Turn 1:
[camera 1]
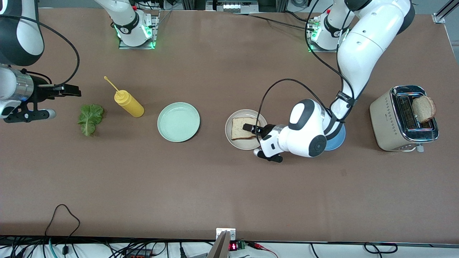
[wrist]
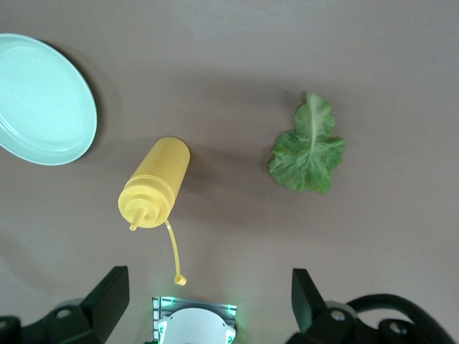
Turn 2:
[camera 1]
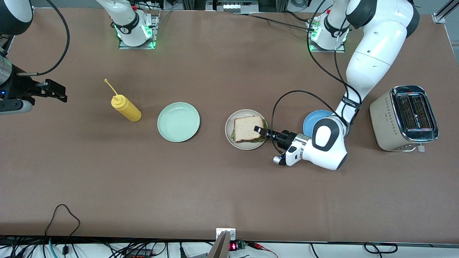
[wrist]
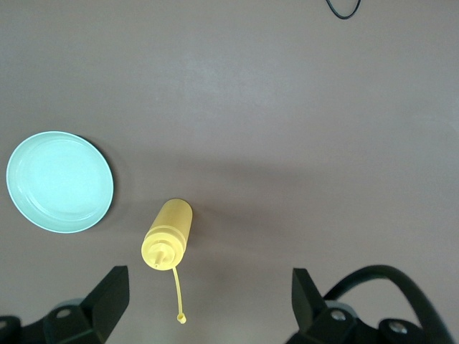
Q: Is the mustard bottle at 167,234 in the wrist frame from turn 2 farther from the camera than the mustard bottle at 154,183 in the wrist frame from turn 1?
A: yep
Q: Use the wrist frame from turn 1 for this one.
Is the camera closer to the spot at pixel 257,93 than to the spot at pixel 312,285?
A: nope
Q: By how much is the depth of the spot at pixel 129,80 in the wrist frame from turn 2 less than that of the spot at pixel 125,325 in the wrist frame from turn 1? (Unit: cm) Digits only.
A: 18.6
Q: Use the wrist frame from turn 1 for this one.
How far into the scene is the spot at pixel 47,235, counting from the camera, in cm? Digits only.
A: 57.1
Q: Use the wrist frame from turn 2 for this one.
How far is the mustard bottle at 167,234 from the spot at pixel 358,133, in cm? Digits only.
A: 40.2
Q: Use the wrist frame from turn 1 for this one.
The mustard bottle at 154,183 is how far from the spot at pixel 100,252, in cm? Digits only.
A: 35.8
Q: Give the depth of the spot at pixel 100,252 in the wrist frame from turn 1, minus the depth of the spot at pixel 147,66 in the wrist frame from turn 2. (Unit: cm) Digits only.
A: 8.0
